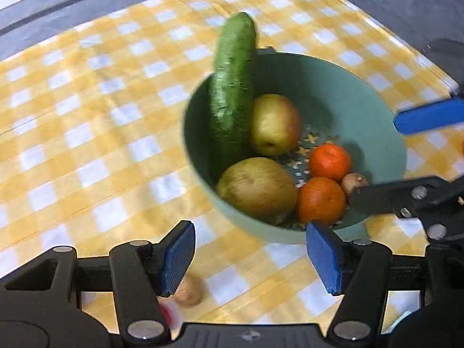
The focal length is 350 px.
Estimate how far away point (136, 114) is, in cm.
39.2
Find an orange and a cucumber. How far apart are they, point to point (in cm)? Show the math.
Orange: pixel (331, 160), depth ≈ 32.8 cm
Cucumber: pixel (231, 85), depth ≈ 30.1 cm
Offset in the image plane ≈ 11.4 cm
Depth offset = 32.8 − 30.1 = 2.7 cm
Total distance = √(offset in the image plane² + depth offset²) = √(11.4² + 2.7²) = 11.7 cm
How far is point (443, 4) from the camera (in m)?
1.529
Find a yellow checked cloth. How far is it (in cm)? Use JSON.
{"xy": [59, 145], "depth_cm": 35.7}
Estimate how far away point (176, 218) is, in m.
0.319
